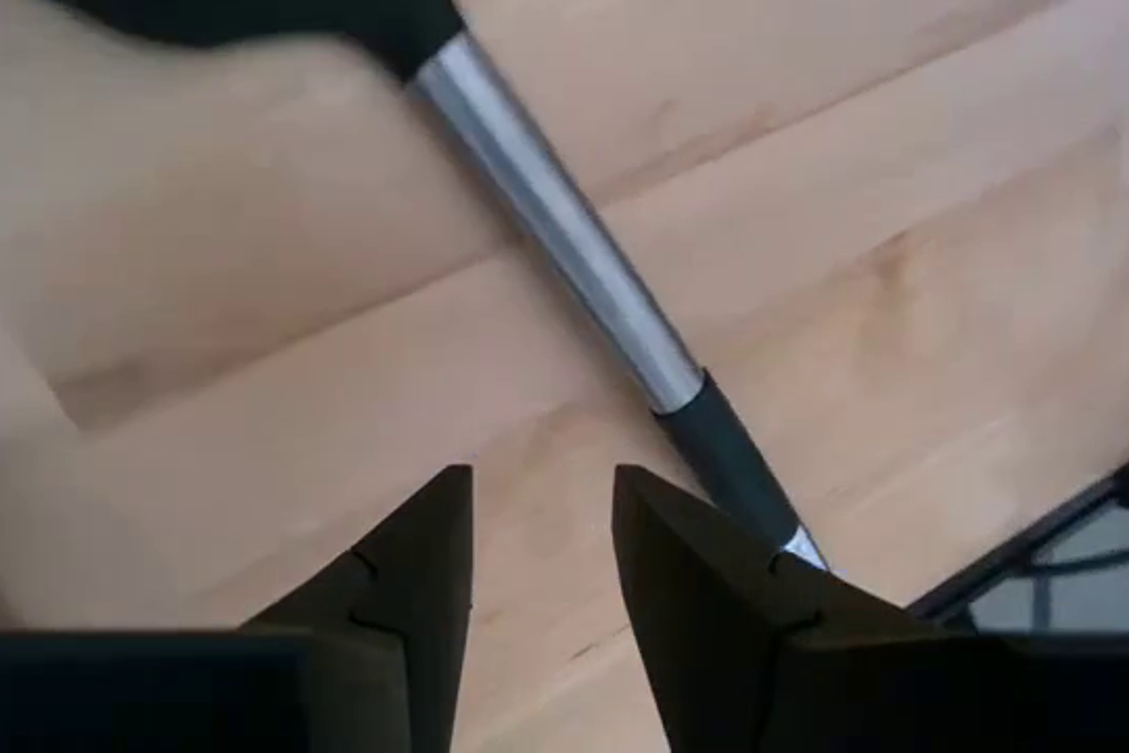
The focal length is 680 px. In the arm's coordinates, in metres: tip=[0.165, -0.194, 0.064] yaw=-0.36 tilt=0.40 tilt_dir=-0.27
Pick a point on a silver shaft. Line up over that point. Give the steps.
Silver shaft: at (458, 82)
Where the gripper would land: (413, 377)
Offset right in the image: about 0.009 m
Offset up in the image: about 0.070 m
Image right, in the arm's axes = (cos(yaw), sin(yaw)) = (cos(-0.36), sin(-0.36)) = (0.936, -0.352)
Image up, in the arm's axes = (-sin(yaw), cos(yaw)) = (0.352, 0.936)
Move = offset right * image right + offset up * image up = 0.009 * (0.936, -0.352) + 0.070 * (0.352, 0.936) = (0.033, 0.062) m
Target = tip + move = (0.165, -0.194) + (0.033, 0.062) = (0.198, -0.132) m
Distance to move = sqrt(0.033^2 + 0.062^2) = 0.070 m
Lined up to begin with (within 0.02 m)? 0.070 >= 0.02, so no
